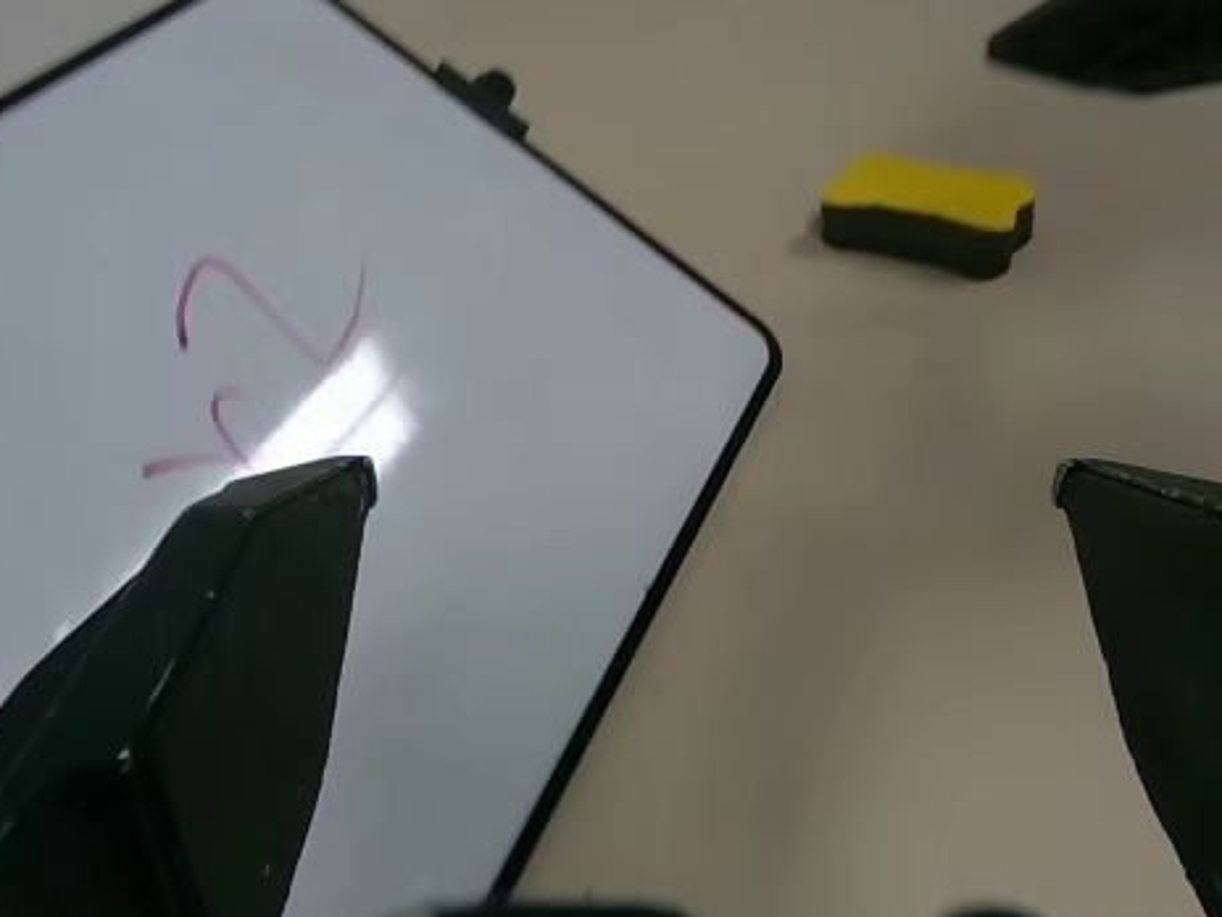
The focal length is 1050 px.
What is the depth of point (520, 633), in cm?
29.7
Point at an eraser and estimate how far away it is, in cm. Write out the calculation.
Position in the image: (925, 212)
Endpoints: (919, 262), (934, 163)
Size in pixels = √((934 - 919)² + (262 - 163)²) = 100 px
Physical size ≈ 4.1 cm
Distance = focal length × physical size / size in pixels = 1050 × 4.1 / 100 = 43.0 cm
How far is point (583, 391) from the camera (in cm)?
34.9
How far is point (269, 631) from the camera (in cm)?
7.4
